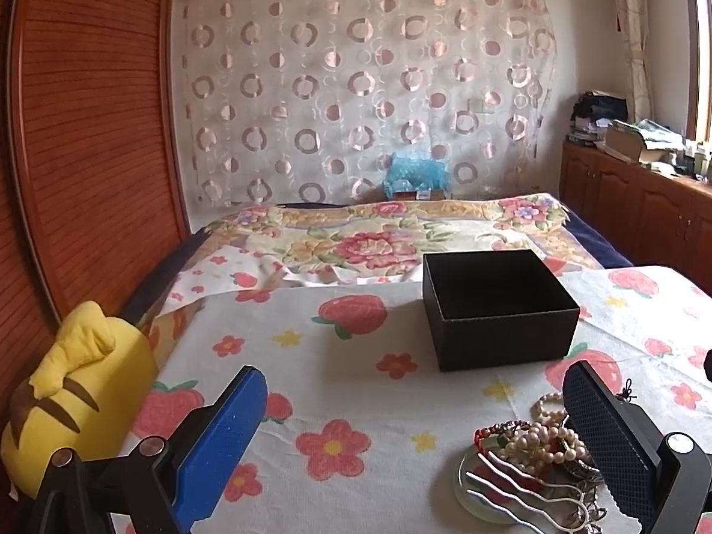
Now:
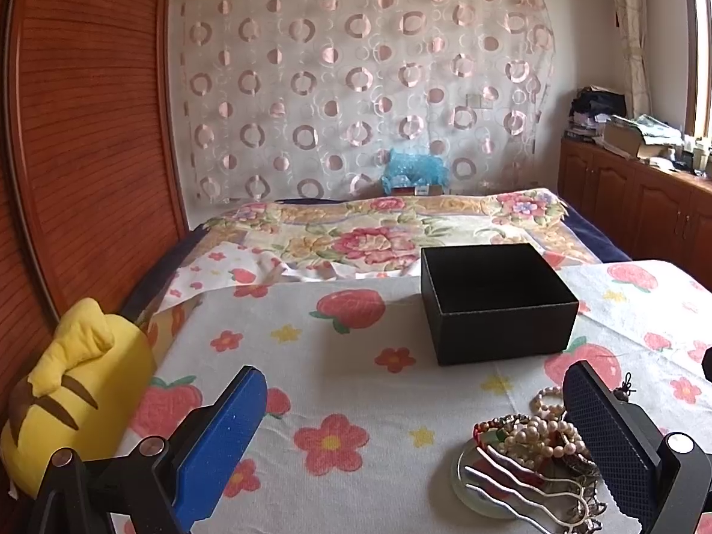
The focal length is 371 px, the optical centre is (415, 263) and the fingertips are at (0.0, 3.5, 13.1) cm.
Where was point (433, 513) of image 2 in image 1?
[435, 518]
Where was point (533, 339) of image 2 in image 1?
[534, 345]
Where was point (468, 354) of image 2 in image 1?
[470, 360]
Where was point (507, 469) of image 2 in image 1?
[507, 475]
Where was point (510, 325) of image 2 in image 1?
[511, 332]
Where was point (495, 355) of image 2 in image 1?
[496, 362]
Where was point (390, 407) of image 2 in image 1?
[392, 412]
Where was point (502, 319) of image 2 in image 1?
[504, 325]
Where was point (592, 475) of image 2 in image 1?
[592, 480]
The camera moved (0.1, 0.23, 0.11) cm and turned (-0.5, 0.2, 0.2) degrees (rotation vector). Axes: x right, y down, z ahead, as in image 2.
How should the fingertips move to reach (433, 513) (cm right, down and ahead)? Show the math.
Same point in image 1: (435, 518)
Lens distortion: too large to triangulate
Depth by eye ≈ 19.7 cm
Right of the camera ≈ 1.1 cm
Down from the camera ≈ 16.0 cm
Offset = (right, down, depth) − fingertips = (1.1, 16.0, 19.7) − (0.0, 3.5, 13.1) = (1.1, 12.5, 6.6) cm
If I closed now, would that point be between the fingertips? no
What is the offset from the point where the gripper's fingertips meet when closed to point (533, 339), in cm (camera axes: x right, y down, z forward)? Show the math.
Same point in image 1: (534, 345)
Lens distortion: small
Without the rotation = (534, 345) rotated by (0.5, -0.2, -0.2) degrees = (533, 341)
Parallax in y = 341 − 339 = 2 px, too small to triangulate
Depth by eye ≈ 31.9 cm
Right of the camera ≈ 10.7 cm
Down from the camera ≈ 6.9 cm
Offset = (right, down, depth) − fingertips = (10.7, 6.9, 31.9) − (0.0, 3.5, 13.1) = (10.7, 3.4, 18.8) cm
If I closed now, would that point be between the fingertips? no
